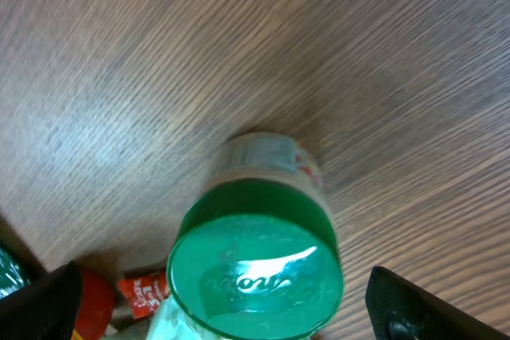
Right now, the green ribbed lid is 2.0 cm from the gripper tips.
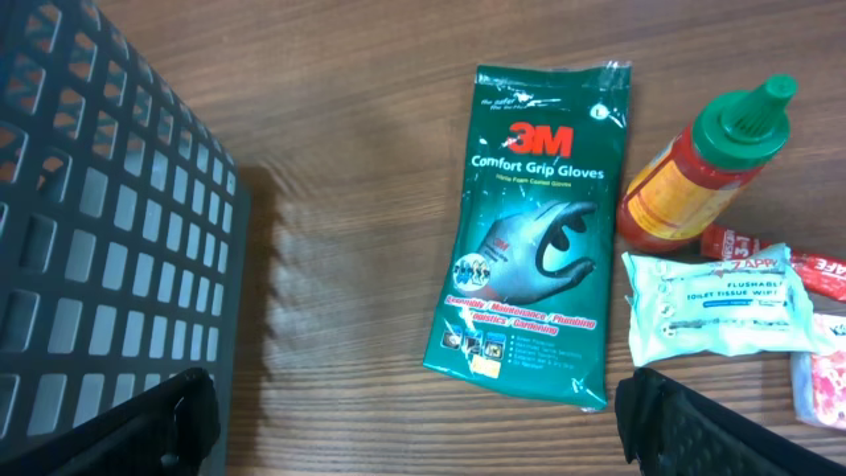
Right now, the white packet at [730, 308] is 29.4 cm from the gripper tips.
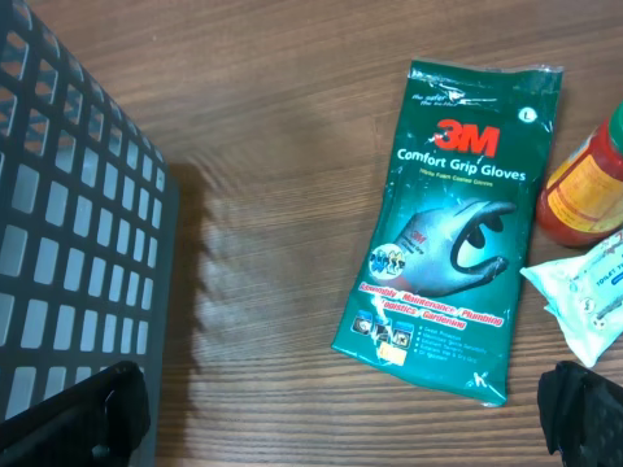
Right now, the white packet is 28.1 cm from the gripper tips.
